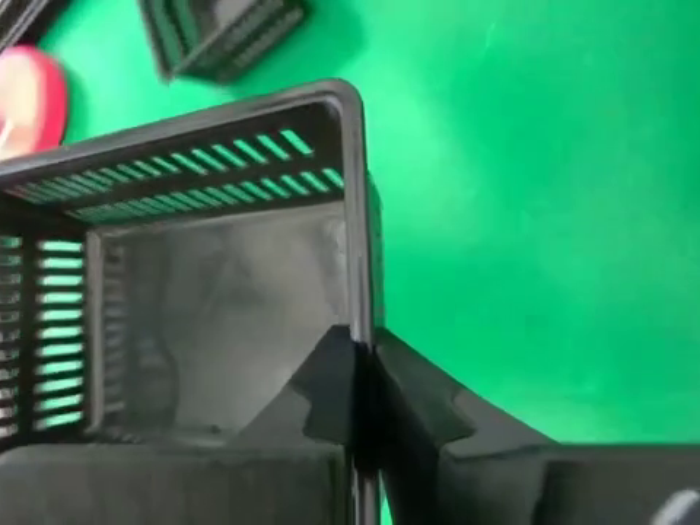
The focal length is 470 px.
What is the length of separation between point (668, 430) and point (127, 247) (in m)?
0.237

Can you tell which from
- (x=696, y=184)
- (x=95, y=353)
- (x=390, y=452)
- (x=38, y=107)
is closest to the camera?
(x=390, y=452)

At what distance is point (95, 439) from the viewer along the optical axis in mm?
176

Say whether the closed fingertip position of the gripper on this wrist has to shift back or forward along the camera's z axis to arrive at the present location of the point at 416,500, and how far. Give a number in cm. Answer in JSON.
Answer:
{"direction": "back", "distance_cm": 4.0}

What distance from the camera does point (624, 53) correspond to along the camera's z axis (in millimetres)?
229

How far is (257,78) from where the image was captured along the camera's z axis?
0.333 m

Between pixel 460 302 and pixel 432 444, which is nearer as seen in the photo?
pixel 432 444

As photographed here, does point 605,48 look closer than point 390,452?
No

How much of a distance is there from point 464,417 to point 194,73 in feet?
0.992

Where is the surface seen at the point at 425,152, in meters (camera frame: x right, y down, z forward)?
(0.042, -0.062, 0.270)

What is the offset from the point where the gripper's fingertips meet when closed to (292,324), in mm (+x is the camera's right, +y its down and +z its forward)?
(-22, 1, 48)

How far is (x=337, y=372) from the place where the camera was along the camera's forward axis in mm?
78

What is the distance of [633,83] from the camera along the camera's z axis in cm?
22.6

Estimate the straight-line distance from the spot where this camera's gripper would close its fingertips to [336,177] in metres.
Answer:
0.055

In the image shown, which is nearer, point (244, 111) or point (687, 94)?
point (244, 111)

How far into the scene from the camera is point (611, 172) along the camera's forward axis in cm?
22.6

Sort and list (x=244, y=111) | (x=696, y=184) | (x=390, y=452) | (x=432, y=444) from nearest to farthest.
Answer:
(x=432, y=444)
(x=390, y=452)
(x=244, y=111)
(x=696, y=184)

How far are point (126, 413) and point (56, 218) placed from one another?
8.0 centimetres

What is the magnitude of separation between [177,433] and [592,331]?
186mm

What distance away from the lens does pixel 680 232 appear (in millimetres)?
212

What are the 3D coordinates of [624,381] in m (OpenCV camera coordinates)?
(0.121, 0.053, 0.215)

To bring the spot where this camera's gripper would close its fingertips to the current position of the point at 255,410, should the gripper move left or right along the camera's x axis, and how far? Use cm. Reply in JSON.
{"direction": "left", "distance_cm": 3.5}

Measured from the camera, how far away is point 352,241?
0.099 metres

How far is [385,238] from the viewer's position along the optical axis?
27.5cm

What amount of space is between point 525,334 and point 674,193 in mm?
89

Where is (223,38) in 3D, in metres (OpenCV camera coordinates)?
(-0.078, -0.137, 0.285)

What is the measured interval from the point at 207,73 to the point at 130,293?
189 mm
